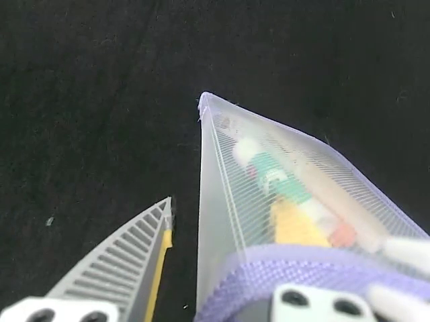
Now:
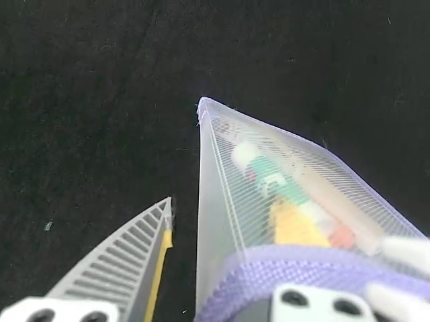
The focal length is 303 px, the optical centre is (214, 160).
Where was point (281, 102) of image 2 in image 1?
[282, 97]
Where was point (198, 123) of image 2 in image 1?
[199, 119]
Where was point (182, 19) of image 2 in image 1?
[183, 14]
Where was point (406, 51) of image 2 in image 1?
[409, 47]
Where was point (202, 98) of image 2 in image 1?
[203, 93]
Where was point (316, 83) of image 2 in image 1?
[318, 78]
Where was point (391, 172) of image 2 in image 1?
[393, 168]
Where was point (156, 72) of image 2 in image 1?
[157, 67]
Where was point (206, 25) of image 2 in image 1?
[207, 20]
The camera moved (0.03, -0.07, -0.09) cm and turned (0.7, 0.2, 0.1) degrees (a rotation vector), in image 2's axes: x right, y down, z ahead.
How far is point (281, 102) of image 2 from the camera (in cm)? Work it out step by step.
Same point in image 1: (282, 97)
Lens distortion: small
With the camera's turn undone = (282, 97) rotated by (-0.7, -0.2, -0.1) degrees = (281, 101)
Parallax in y = 101 - 102 = -1 px, too small to triangulate
Depth by eye ≈ 29.2 cm
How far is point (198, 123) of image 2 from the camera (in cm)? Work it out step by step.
Same point in image 1: (199, 119)
Lens distortion: small
With the camera's turn undone = (199, 119) rotated by (-0.7, -0.2, -0.1) degrees = (198, 123)
Parallax in x = 198 - 198 = 0 px, too small to triangulate
Depth by eye ≈ 28.4 cm
